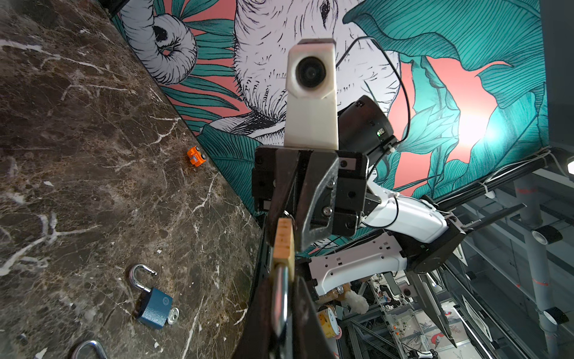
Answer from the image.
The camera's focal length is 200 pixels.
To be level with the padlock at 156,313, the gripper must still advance 9.9 centimetres.
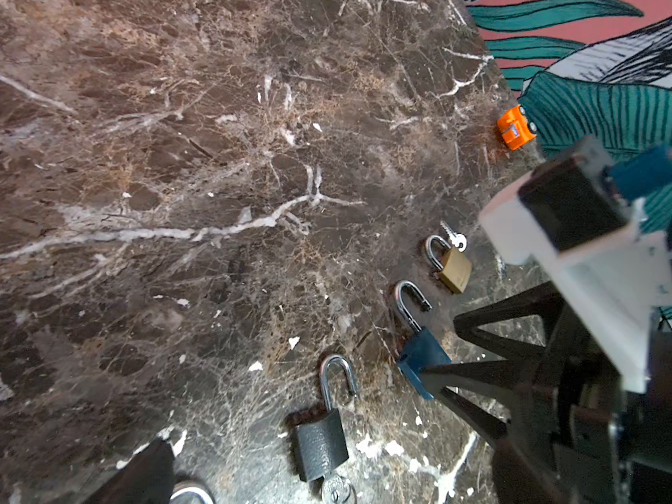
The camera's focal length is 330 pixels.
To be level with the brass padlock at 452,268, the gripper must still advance 20.1 centimetres.
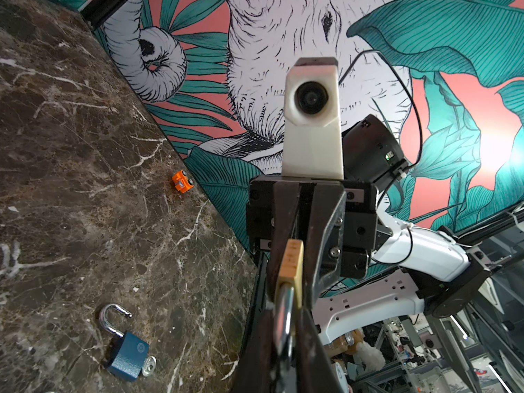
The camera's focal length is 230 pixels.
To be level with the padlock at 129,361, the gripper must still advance 9.2 centimetres.
